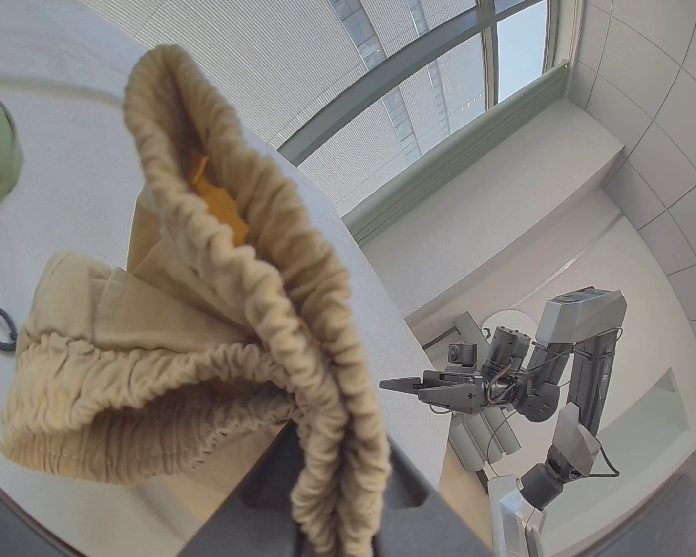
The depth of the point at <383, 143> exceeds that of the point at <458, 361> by 131cm.
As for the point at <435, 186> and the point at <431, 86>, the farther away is the point at <435, 186>.
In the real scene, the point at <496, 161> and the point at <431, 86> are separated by 97cm, point to point.
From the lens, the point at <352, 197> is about 197cm away.
